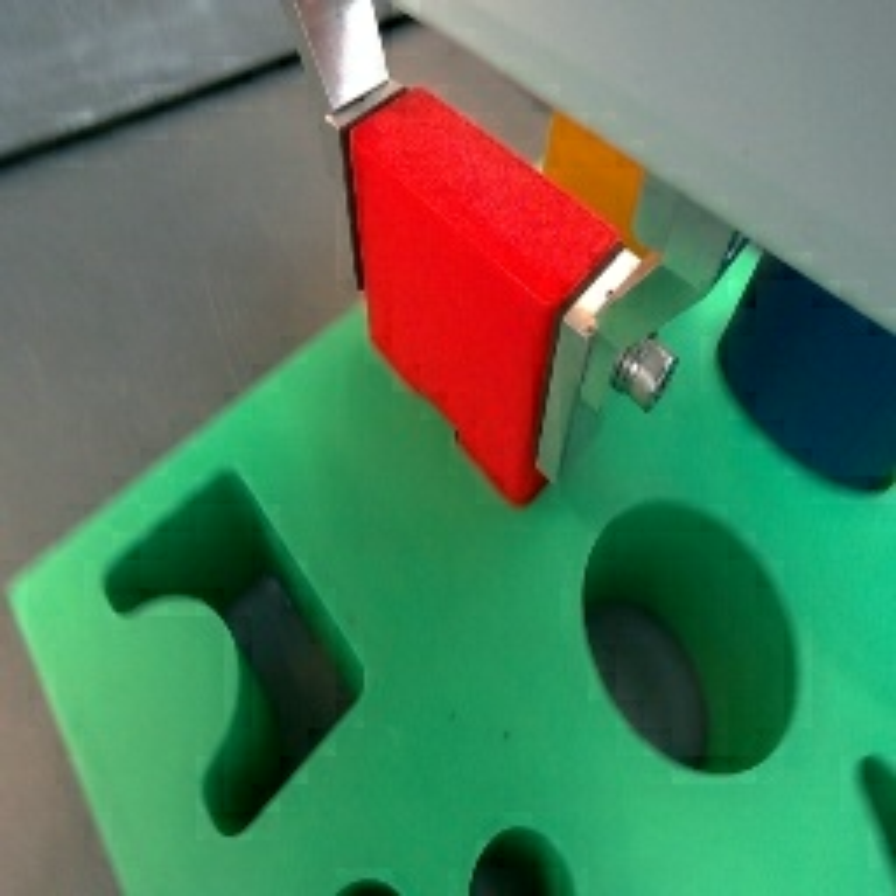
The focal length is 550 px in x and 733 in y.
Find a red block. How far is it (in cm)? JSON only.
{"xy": [474, 260], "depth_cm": 11.4}
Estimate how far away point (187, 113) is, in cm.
30.6
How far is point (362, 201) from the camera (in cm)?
13.7
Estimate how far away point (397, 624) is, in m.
0.130
